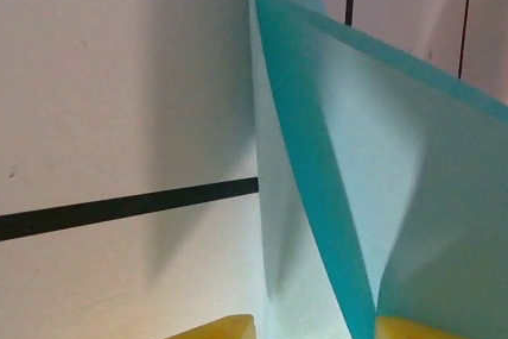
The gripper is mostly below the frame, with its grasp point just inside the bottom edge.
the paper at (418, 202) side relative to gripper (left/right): right
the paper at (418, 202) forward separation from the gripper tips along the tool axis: 7 millimetres
